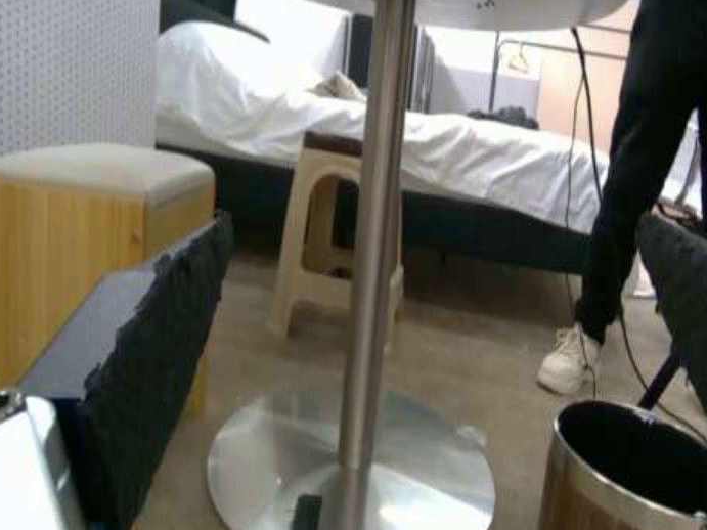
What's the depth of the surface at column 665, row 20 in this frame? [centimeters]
approximately 119.8 centimeters
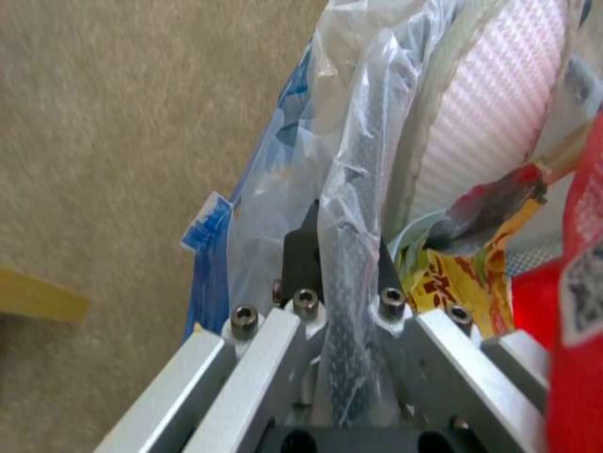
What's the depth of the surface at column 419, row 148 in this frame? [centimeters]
approximately 14.6 centimeters
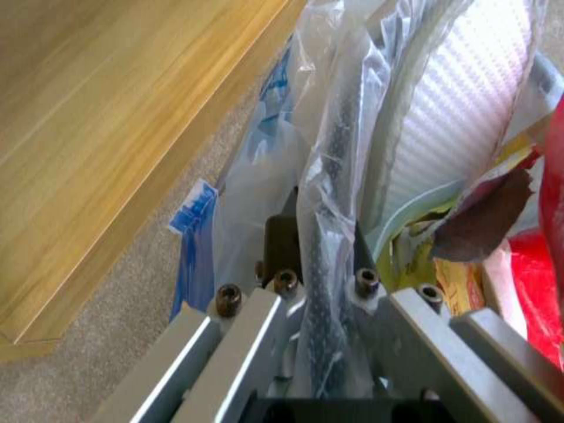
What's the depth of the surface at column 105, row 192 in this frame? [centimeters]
approximately 33.3 centimeters
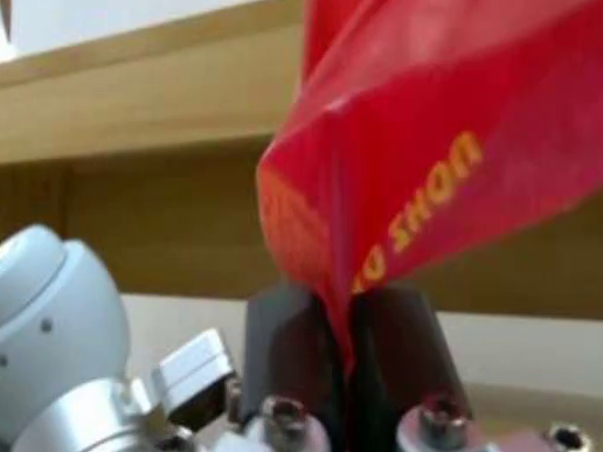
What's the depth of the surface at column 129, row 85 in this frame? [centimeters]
approximately 59.3 centimeters
